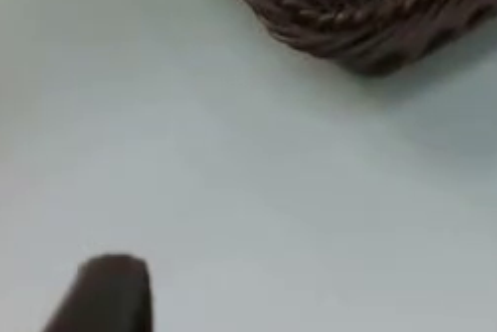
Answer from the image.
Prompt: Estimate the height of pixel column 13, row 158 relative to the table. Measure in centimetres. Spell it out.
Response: Zero centimetres

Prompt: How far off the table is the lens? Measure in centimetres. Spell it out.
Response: Thirty-nine centimetres

